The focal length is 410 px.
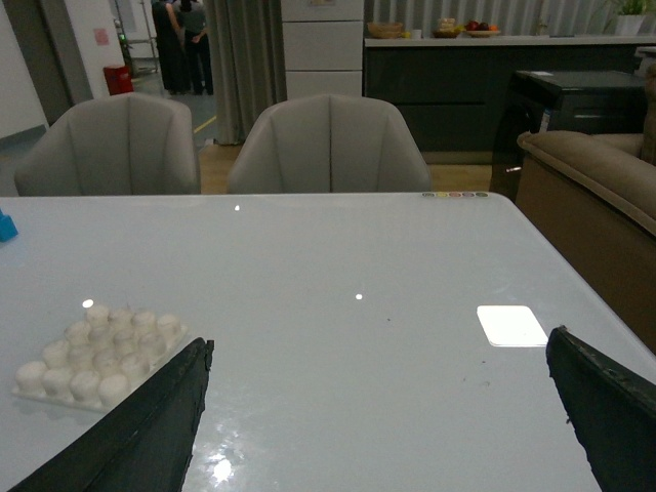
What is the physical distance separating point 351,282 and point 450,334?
0.164 meters

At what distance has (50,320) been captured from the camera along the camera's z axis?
0.530 metres

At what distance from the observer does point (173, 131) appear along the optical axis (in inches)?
39.65

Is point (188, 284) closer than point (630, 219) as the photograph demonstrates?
Yes

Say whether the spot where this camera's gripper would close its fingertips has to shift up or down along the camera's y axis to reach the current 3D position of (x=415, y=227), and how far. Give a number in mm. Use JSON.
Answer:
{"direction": "up", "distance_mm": 66}

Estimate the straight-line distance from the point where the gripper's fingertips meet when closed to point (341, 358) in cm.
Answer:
37.8

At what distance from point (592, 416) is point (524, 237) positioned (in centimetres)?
68.9

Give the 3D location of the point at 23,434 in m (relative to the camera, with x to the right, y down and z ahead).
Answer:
(-0.288, 0.173, 0.382)

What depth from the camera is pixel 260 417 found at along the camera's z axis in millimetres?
395

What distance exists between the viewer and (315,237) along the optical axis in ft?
2.372

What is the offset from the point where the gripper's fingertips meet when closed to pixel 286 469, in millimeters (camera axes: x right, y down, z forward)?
(-44, 166, 248)

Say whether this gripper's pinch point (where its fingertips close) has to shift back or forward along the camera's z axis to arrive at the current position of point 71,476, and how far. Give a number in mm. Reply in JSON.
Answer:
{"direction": "back", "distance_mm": 39}

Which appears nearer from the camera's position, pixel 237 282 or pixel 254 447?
pixel 254 447

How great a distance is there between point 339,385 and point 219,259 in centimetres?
32.6

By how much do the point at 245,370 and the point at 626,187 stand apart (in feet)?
3.782

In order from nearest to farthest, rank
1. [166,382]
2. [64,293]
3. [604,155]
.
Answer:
[166,382] < [64,293] < [604,155]

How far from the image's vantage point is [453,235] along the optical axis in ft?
2.364

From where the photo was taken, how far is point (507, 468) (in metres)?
0.347

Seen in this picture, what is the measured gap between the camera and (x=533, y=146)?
1556mm

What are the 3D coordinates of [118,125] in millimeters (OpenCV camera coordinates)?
(-546, -326, 1052)

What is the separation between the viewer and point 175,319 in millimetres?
478

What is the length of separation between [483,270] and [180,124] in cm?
79.8

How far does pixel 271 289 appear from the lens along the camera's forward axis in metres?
0.587

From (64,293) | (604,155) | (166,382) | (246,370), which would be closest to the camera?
(166,382)

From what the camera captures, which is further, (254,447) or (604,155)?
(604,155)

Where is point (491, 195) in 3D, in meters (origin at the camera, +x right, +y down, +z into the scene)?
(0.345, -0.118, 0.863)

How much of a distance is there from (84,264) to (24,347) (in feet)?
0.648
